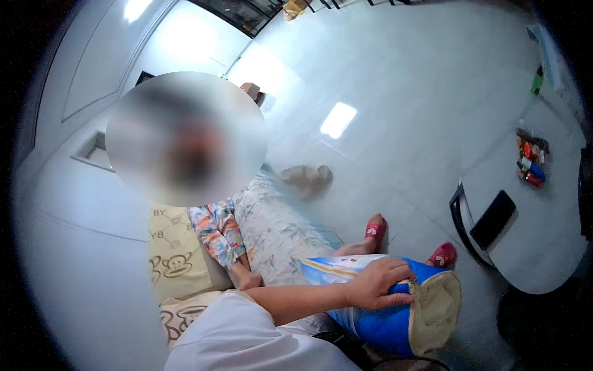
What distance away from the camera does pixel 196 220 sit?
1.012 m

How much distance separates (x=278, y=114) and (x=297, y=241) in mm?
1547

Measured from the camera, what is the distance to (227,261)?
83.1 centimetres

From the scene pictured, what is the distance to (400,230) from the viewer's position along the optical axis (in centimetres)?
85.5

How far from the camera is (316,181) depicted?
1207 millimetres

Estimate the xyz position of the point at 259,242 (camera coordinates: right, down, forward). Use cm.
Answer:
(-22.0, 24.1, 86.6)

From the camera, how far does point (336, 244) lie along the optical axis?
0.811 meters

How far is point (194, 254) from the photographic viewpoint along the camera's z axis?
41.13 inches

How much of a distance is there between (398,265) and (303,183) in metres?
1.011

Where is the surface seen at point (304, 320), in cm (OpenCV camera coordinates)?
(-0.2, 37.7, 46.3)

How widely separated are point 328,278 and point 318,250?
0.345m

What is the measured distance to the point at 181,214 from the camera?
48.98 inches

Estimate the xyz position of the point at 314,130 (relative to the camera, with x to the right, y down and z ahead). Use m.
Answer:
(0.076, -0.509, 1.512)

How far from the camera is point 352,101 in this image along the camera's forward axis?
4.436ft

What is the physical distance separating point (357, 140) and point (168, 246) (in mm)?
1467

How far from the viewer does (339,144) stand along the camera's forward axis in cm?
126.0

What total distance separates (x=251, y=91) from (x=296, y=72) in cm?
60.5
